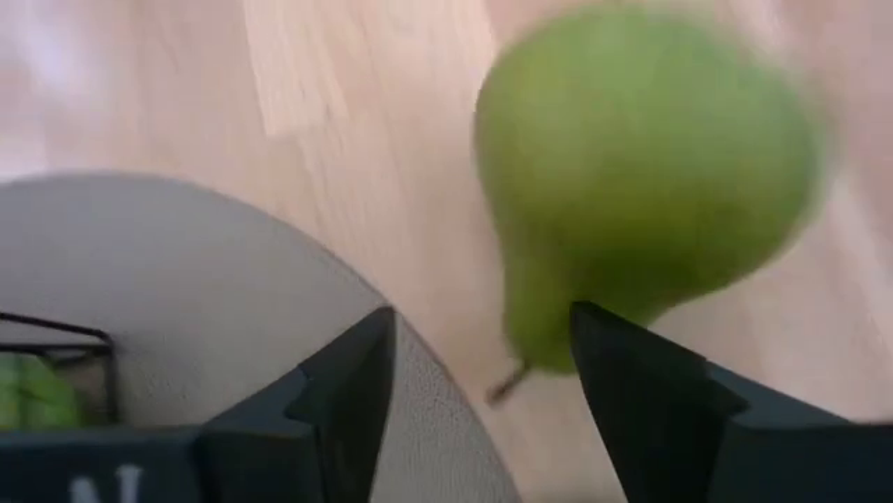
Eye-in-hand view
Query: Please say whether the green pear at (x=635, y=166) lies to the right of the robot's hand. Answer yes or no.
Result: yes
